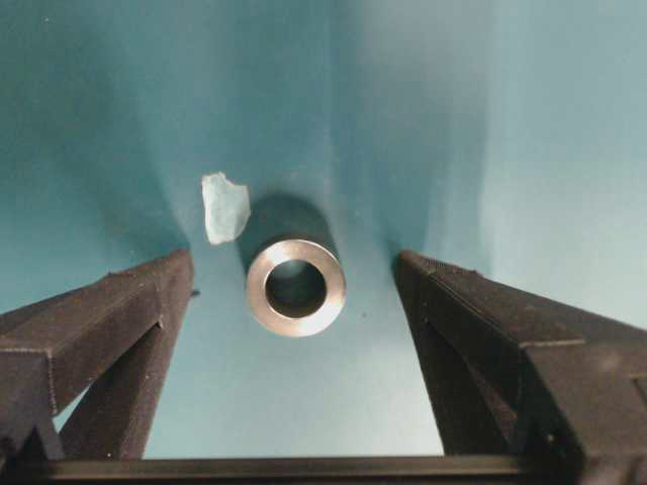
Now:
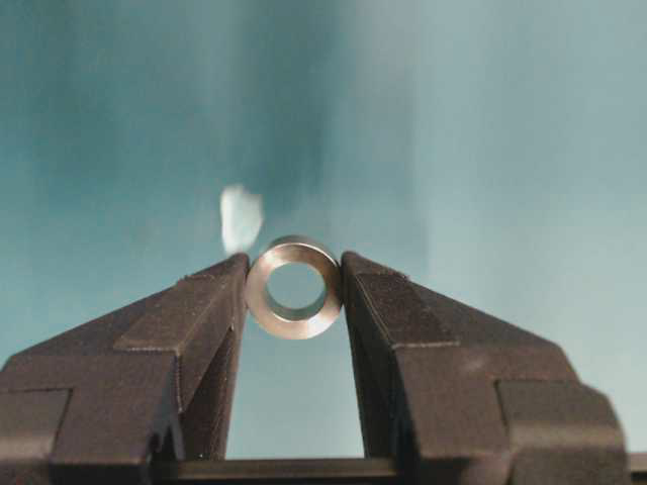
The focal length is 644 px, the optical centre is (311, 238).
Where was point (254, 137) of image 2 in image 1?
[238, 117]
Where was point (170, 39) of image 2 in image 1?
out of view
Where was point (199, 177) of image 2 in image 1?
[176, 163]
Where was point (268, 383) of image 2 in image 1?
[259, 384]
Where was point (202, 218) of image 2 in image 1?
[182, 210]
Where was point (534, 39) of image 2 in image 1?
out of view
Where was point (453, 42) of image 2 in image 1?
out of view
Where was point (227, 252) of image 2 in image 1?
[211, 246]
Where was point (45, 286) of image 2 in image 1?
out of view
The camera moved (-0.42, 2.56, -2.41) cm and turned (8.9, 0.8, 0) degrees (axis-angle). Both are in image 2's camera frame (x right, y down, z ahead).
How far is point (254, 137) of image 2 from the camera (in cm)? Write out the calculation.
In image 1: (238, 117)
Lens distortion: small
With the camera's turn undone = (238, 117) rotated by (-8.9, -0.8, 0) degrees = (230, 218)
Shift in y = 218 − 137 = 81 px
Pixels from centre = 218 − 238 = -20 px
Depth = (focal length × move down − pixels from centre × move ahead) / shift = (644 × 2.56 − (-20) × (-2.41)) / 81 = (1648.64 − 48.2) / 81 = 1600.44 / 81 = 19.8 cm
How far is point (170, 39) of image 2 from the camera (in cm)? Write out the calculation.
In image 1: out of view, so can't triangulate
Depth by eye ≈ 19.3 cm
